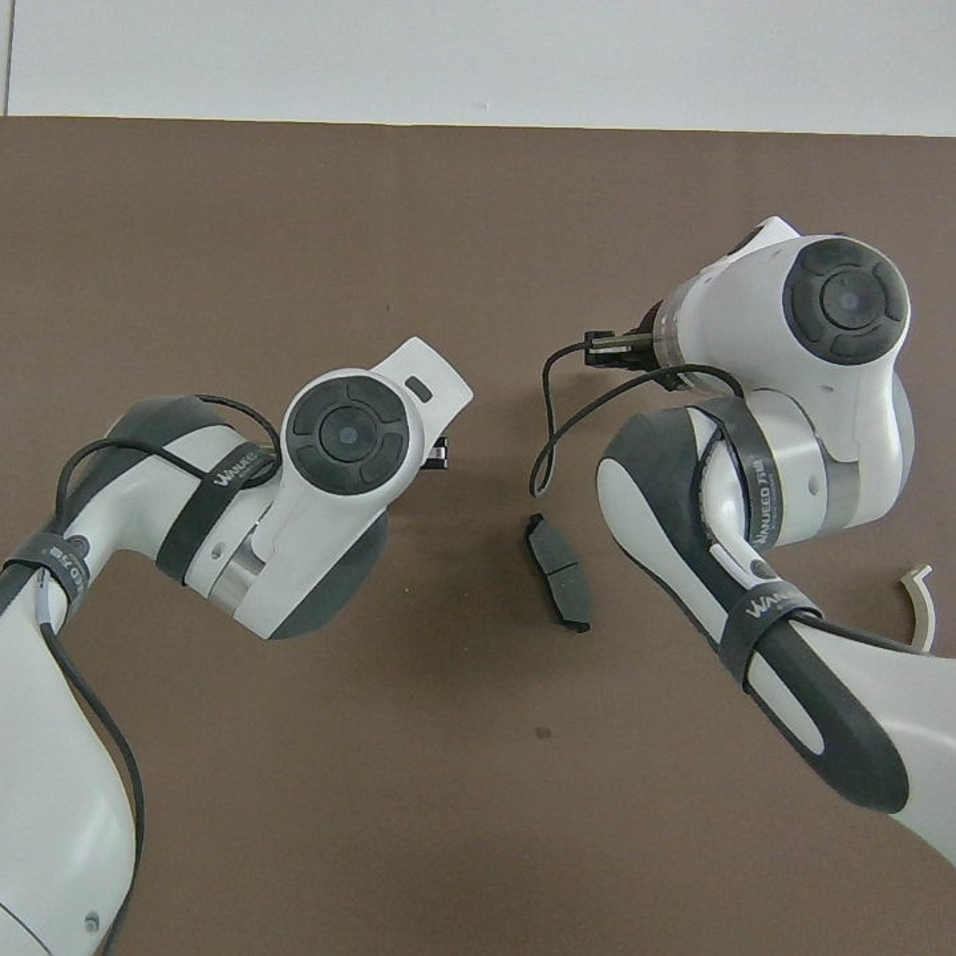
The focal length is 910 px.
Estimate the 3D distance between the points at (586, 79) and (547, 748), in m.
0.68
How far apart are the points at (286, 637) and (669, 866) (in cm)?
49.6
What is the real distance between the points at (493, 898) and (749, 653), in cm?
46.9
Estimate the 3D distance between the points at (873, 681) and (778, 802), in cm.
48.5
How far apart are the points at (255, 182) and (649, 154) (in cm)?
40.4
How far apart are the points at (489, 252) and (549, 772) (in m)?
0.51
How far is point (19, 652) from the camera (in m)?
0.46
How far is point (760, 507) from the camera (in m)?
0.50
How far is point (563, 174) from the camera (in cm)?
92.7
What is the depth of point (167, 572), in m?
0.58
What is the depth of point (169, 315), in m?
0.90
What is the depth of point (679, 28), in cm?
95.9
